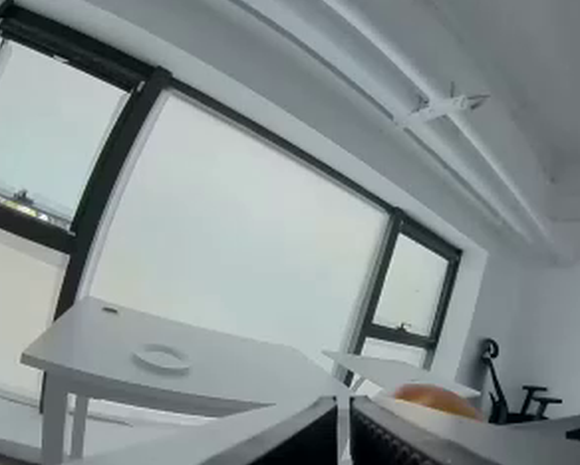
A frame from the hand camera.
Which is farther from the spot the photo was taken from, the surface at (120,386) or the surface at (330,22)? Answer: The surface at (330,22)
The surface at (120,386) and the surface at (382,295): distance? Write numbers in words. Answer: One hundred eighty-one centimetres
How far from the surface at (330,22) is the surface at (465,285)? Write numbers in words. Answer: Two hundred nineteen centimetres
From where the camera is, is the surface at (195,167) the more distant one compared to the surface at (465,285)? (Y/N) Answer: N
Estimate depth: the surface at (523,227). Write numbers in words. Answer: One hundred ninety-one centimetres
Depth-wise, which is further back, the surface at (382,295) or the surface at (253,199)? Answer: The surface at (382,295)
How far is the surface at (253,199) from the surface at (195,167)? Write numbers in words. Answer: Thirty-four centimetres
